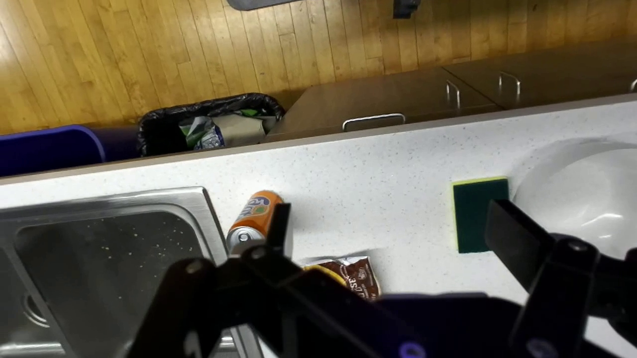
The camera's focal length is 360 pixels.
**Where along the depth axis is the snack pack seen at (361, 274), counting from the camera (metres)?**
0.546m or so.

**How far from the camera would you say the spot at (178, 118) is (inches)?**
37.5in or so.

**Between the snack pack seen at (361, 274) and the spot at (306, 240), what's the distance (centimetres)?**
Looks like 9.9cm.

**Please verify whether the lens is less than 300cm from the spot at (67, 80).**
Yes

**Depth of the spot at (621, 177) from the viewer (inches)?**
Roughly 18.5in.

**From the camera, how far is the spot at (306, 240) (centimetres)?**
57.2cm.

